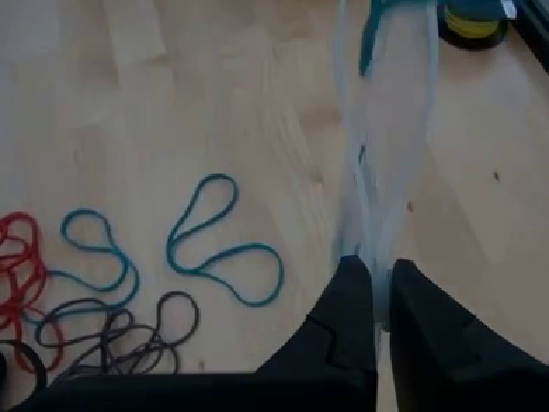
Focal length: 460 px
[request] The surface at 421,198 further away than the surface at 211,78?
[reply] no
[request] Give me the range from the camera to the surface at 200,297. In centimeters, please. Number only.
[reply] 30.7
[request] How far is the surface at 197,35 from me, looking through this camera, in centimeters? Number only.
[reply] 41.3
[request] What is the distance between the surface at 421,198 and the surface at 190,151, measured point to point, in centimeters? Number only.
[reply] 17.8
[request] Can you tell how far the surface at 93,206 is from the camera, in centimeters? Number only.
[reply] 34.7
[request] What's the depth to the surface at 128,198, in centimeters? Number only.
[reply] 34.6
